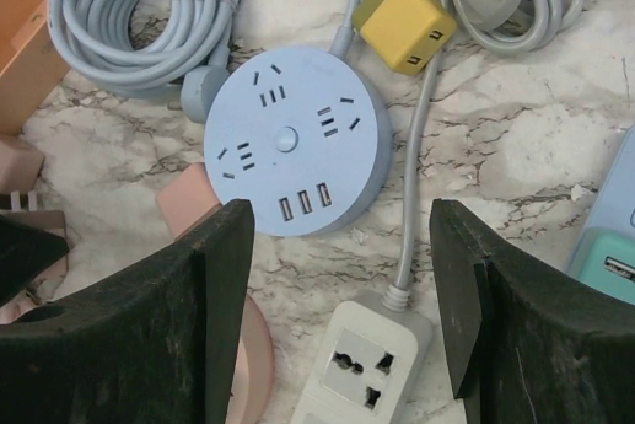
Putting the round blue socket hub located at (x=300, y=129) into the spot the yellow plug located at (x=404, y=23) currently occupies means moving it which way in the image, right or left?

right

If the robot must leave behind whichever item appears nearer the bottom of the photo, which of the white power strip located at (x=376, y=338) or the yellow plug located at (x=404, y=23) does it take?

the yellow plug

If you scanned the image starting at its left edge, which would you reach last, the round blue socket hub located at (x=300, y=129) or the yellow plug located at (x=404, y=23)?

the yellow plug

